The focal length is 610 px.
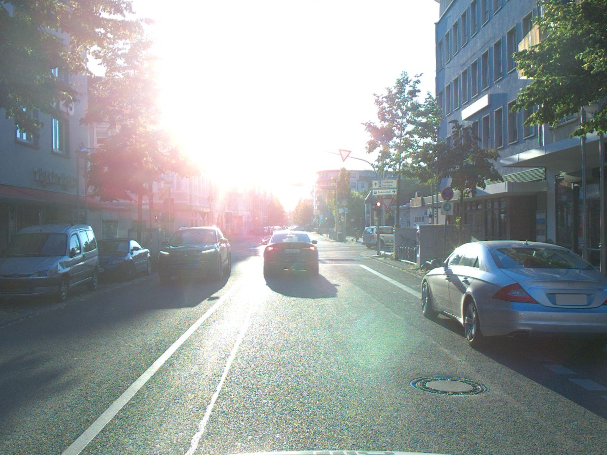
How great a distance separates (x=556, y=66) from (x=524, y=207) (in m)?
17.8

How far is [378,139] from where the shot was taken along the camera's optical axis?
104ft

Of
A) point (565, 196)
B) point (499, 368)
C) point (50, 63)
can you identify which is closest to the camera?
point (499, 368)

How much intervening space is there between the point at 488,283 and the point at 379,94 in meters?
25.2

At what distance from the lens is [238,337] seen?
851 cm

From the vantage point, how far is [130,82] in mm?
25492

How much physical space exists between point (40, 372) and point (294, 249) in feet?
44.6

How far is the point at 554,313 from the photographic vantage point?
6.85m

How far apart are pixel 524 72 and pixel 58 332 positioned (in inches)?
375

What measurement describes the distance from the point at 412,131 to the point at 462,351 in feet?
76.7

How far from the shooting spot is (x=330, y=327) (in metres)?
9.60

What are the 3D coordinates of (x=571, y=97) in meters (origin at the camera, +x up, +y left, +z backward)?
(2.15, -4.66, -10.55)

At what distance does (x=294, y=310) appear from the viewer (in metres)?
11.6

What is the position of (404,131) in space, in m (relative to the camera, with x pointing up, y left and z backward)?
(4.62, -5.09, -30.68)

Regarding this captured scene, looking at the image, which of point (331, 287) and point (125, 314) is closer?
point (125, 314)

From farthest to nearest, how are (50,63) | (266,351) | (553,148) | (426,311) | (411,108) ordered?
1. (411,108)
2. (553,148)
3. (426,311)
4. (50,63)
5. (266,351)

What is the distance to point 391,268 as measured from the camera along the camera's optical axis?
24893mm

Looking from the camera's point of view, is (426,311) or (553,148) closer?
(426,311)

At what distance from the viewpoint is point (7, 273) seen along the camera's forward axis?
44.4 feet

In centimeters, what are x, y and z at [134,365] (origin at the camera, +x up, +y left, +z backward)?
(-148, 189, -692)

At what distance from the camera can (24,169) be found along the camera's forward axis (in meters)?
23.0

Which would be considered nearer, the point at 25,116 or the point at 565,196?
the point at 25,116

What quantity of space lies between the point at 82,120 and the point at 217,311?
16.7m
